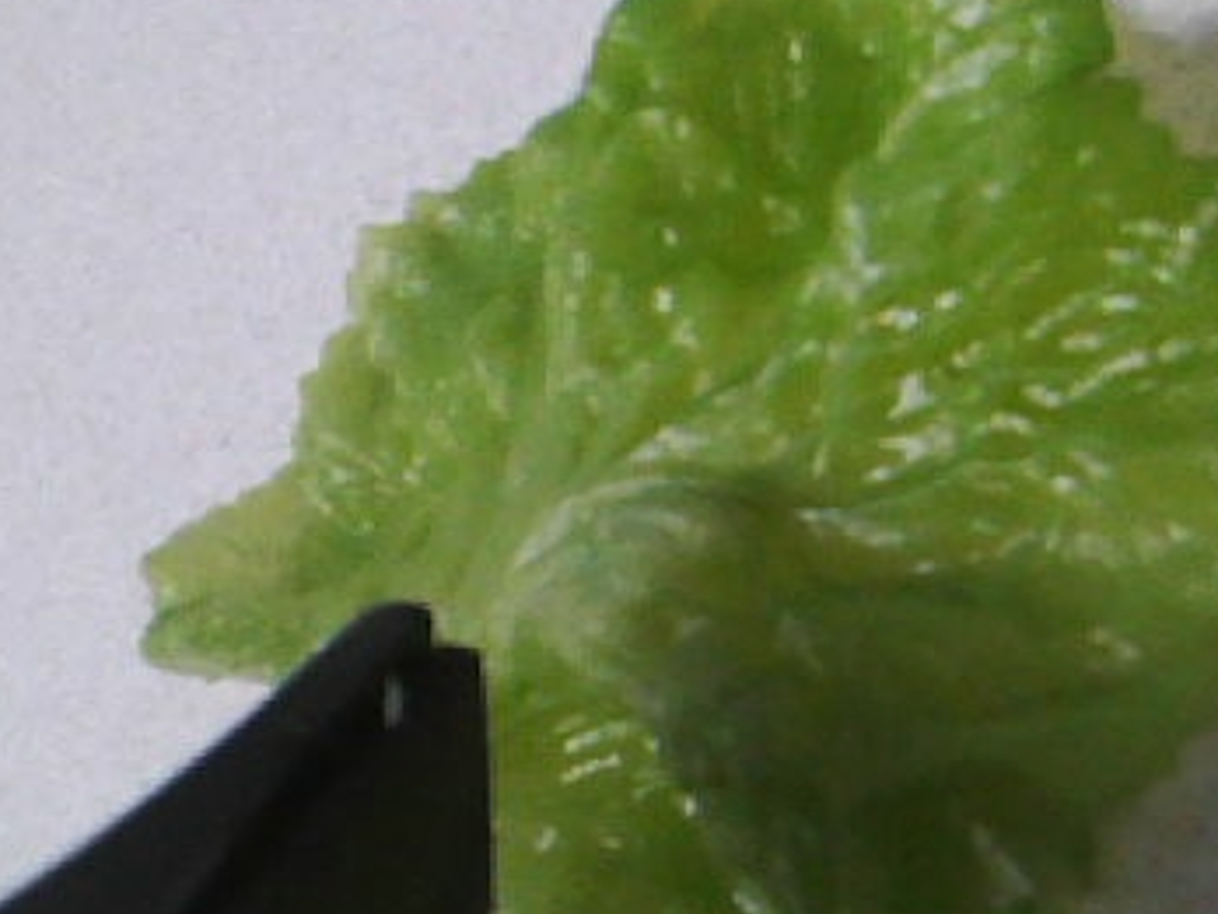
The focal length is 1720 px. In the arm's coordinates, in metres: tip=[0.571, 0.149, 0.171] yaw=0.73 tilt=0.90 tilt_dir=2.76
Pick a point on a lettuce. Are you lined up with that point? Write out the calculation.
Lettuce: at (810, 460)
Spot straight below the gripper: (1051, 755)
Gap right in the picture: about -0.015 m
Gap up in the picture: about 0.023 m
Picture right, in the arm's axes = (cos(yaw), sin(yaw)) = (cos(0.73), sin(0.73)) = (0.745, 0.667)
Picture up, in the arm's axes = (-sin(yaw), cos(yaw)) = (-0.667, 0.745)
Move = gap right * picture right + gap up * picture up = -0.015 * (0.745, 0.667) + 0.023 * (-0.667, 0.745) = (-0.027, 0.007) m
Goal = tip + move = (0.571, 0.149) + (-0.027, 0.007) = (0.544, 0.156) m
Distance to move = sqrt((-0.027)^2 + 0.007^2) = 0.028 m
Lined up (within 0.02 m)? 0.028 >= 0.02, so no
